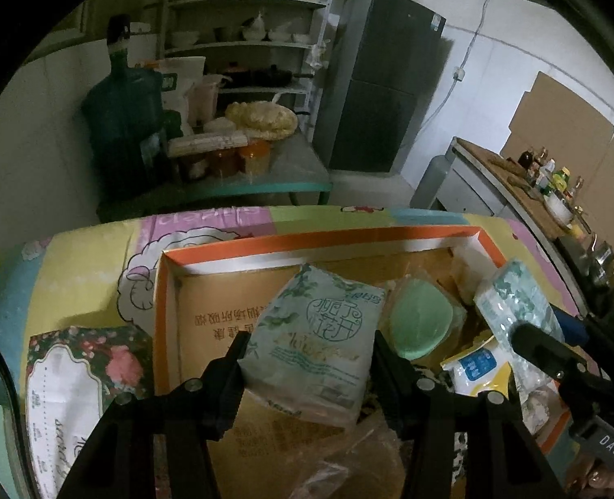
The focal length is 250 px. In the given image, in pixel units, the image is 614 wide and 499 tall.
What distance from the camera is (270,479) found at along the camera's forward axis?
0.289ft

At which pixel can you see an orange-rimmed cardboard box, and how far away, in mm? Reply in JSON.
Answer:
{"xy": [167, 313], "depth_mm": 127}

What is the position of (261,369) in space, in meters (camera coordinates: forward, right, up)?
(0.086, -0.018, -0.046)

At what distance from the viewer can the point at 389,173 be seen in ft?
6.92

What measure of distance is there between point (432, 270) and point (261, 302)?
15.3cm

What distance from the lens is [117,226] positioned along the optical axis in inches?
7.44

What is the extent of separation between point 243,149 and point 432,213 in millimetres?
612

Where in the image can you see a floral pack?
(78, 386)

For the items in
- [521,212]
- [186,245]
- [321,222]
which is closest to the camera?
[186,245]

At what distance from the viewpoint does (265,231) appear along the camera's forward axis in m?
0.21

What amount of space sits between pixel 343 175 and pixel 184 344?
1.93 m

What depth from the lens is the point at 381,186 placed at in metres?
1.92

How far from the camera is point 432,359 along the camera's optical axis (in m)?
0.14

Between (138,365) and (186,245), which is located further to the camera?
(186,245)

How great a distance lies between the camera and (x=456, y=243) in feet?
0.74

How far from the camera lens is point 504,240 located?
28.6 cm

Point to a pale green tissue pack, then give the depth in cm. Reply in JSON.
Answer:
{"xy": [313, 345], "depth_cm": 9.7}

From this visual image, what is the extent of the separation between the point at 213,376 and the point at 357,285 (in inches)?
3.30

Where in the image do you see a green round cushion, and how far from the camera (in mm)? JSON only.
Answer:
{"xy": [421, 325], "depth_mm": 132}

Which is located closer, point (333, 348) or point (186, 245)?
point (333, 348)

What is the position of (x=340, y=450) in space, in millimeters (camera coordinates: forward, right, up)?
(104, 18, -110)
